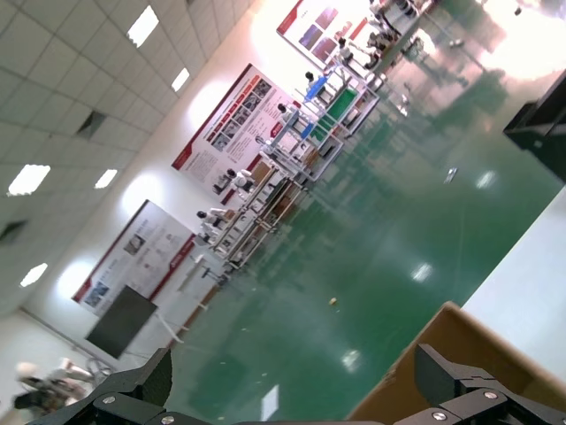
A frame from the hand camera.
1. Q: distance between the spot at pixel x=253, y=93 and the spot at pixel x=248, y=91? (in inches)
3.8
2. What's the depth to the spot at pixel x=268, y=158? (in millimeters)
6648
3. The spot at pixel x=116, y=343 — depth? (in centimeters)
682.5
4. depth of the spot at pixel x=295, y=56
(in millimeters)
6967
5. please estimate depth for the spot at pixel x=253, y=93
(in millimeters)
7111
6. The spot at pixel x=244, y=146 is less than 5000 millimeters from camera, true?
No.
